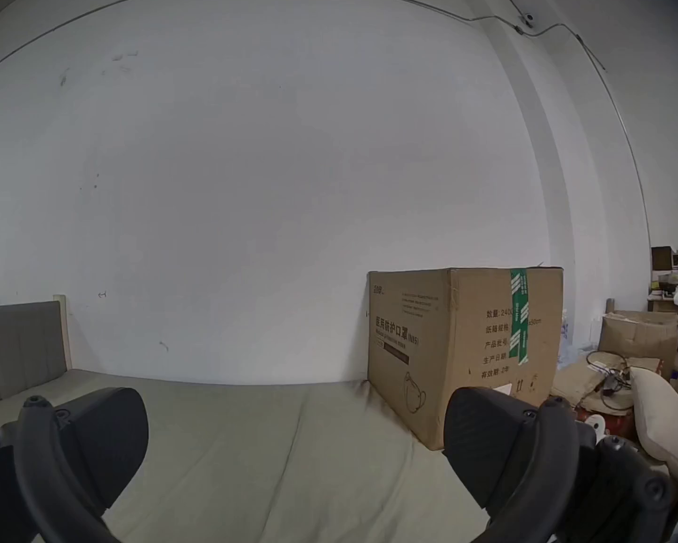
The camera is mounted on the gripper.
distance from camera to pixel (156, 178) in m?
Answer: Looks like 0.986m.
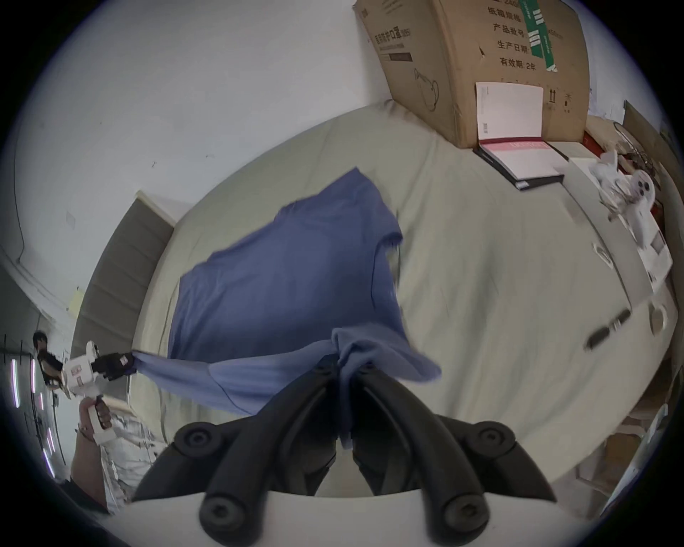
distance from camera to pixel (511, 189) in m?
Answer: Looks like 0.253m.
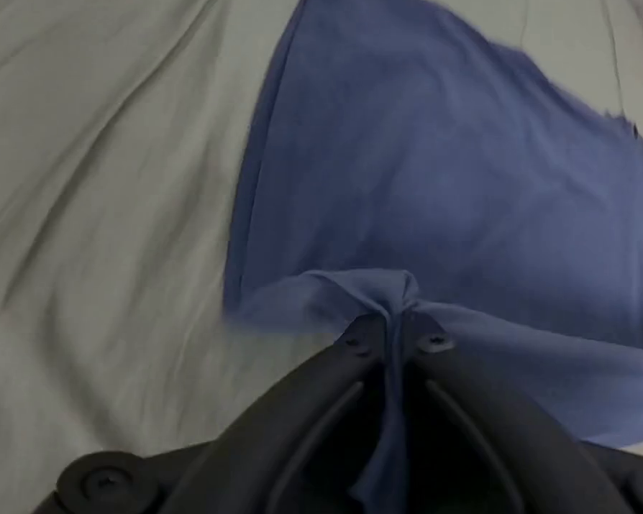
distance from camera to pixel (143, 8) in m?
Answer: Looks like 0.220m.
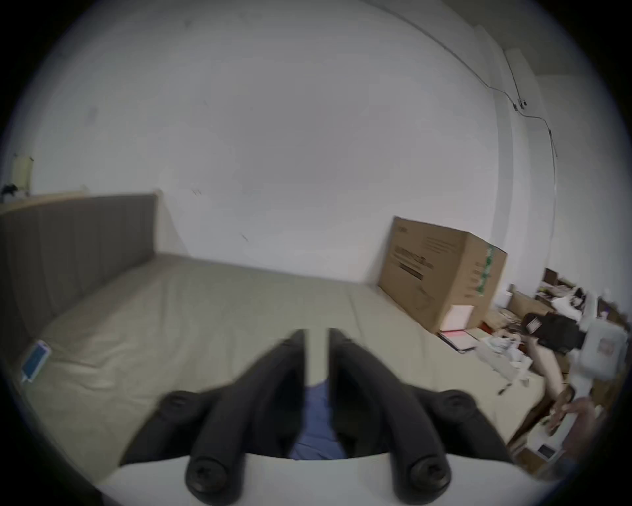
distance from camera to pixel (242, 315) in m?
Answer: Looks like 0.610m.
